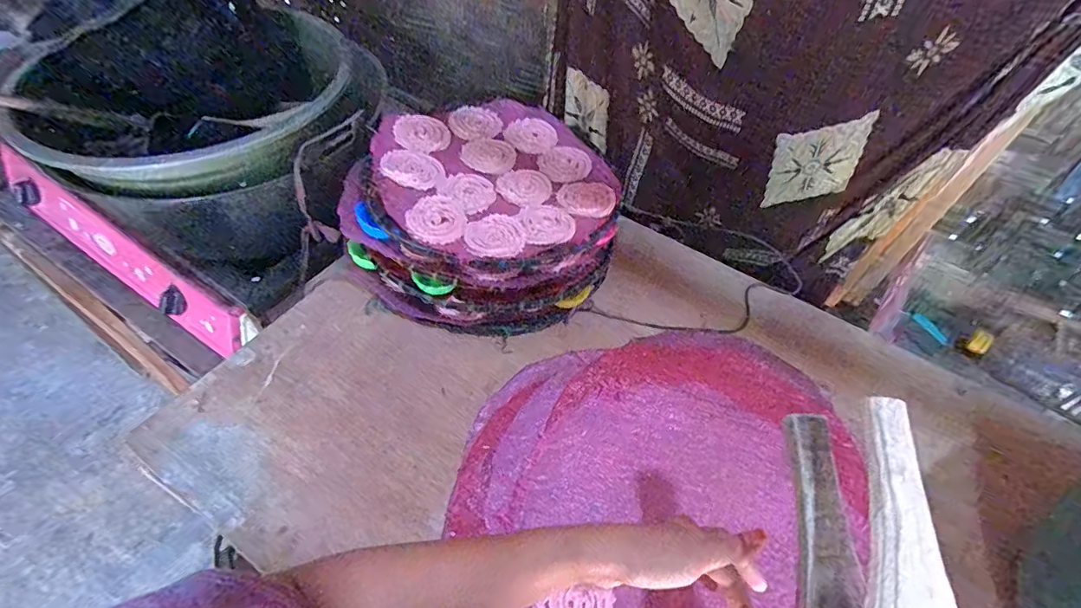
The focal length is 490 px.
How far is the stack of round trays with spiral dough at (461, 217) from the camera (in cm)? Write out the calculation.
Edges: (338, 216), (618, 216)
Physical span ~ 39.3 cm
Span in pixels = 618 - 338 = 280 px
Depth = focal length * physical span / span in pixels = 490 * 39.3 / 280 = 68.8 cm
